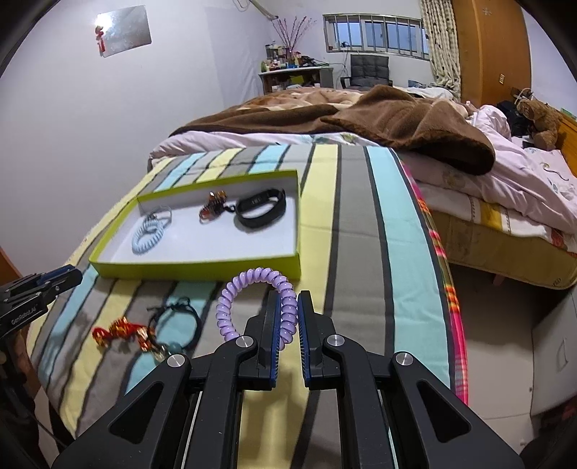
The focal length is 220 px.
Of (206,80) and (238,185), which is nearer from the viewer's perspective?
(238,185)

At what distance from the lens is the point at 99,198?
952mm

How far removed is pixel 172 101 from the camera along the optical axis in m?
1.209

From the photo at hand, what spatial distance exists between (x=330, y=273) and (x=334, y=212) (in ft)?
0.295

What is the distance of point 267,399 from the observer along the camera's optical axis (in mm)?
125

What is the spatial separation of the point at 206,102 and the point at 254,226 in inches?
71.66

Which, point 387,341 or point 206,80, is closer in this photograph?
point 387,341

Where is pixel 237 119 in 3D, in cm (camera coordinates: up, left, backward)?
(45.7, 18.4, -72.5)

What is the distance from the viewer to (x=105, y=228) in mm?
321

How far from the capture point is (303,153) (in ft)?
1.280

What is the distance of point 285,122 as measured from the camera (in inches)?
28.11

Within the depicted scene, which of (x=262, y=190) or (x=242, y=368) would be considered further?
(x=262, y=190)

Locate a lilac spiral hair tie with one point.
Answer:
[252, 301]

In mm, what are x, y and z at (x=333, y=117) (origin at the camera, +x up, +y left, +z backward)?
(397, -148, -615)

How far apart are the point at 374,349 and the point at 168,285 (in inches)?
8.05

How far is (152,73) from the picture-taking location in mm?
958

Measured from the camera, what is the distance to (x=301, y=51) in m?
1.927

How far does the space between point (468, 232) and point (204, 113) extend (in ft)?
6.286

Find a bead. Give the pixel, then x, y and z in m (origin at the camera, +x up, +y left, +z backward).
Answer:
[177, 325], at (-0.075, 0.100, -0.174)
